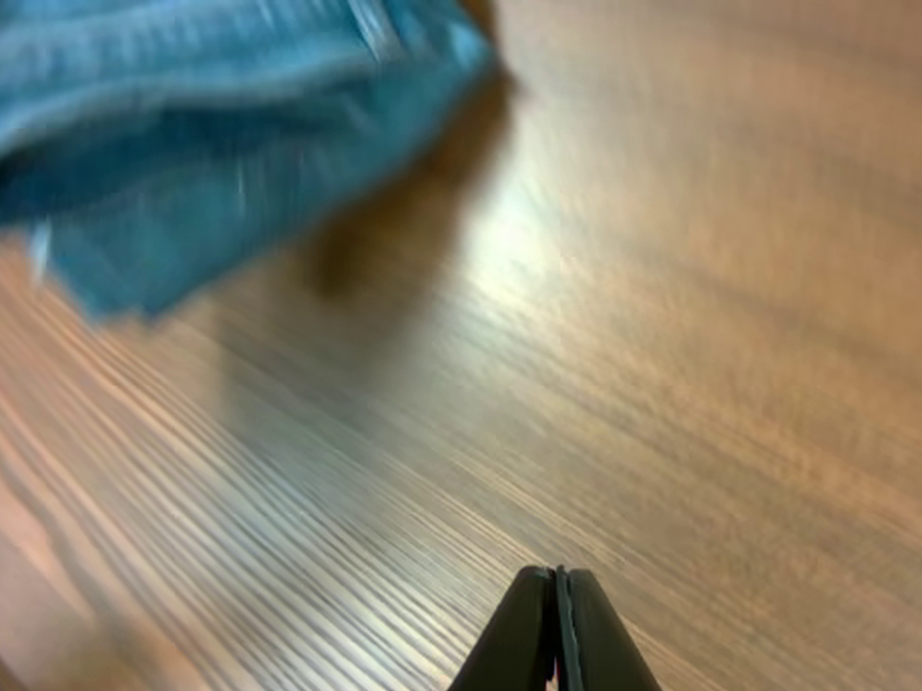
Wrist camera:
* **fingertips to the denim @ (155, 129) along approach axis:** 0.191 meters
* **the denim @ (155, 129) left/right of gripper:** Left
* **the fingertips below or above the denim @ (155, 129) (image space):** Below
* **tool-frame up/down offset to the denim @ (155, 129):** Up: 0.048 meters
